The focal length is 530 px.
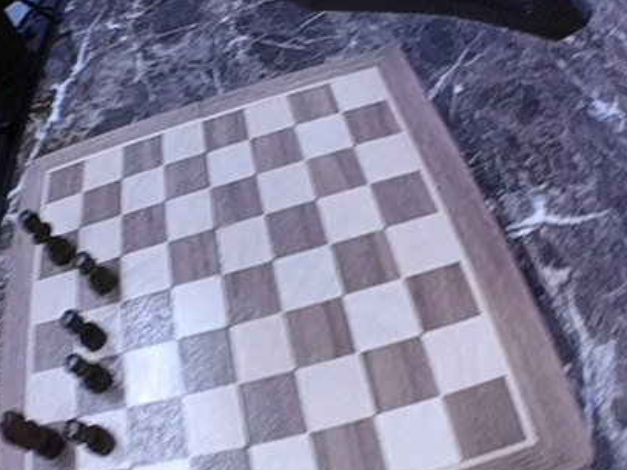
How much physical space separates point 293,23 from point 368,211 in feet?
0.803

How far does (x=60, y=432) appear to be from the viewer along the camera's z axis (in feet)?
0.767

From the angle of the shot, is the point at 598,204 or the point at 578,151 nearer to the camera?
the point at 598,204

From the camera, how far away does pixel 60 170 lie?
34.2 cm

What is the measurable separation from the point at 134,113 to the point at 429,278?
27.8 centimetres

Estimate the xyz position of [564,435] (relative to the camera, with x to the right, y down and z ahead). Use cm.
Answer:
(10.7, 8.4, 19.5)

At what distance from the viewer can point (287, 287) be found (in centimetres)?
26.1

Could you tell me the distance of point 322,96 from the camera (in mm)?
334

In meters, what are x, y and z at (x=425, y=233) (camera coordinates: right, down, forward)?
(0.057, -0.001, 0.263)

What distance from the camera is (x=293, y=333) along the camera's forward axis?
246mm

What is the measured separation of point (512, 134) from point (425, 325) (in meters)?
0.170

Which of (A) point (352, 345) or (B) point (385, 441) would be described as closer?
(B) point (385, 441)

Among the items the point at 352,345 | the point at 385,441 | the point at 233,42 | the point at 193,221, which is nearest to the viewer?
the point at 385,441

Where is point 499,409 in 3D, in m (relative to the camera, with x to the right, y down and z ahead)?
(0.080, 0.074, 0.208)

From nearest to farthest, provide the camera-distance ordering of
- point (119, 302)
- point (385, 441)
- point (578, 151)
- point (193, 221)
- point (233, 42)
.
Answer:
point (385, 441) → point (119, 302) → point (193, 221) → point (578, 151) → point (233, 42)

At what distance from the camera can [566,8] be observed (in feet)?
0.402

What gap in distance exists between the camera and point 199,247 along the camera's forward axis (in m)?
0.284

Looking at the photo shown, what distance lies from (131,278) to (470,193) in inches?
7.46

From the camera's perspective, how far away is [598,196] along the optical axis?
11.80 inches

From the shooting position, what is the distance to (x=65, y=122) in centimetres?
41.4

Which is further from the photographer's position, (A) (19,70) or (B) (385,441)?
(A) (19,70)

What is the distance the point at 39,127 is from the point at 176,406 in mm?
309

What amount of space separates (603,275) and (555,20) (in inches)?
7.50
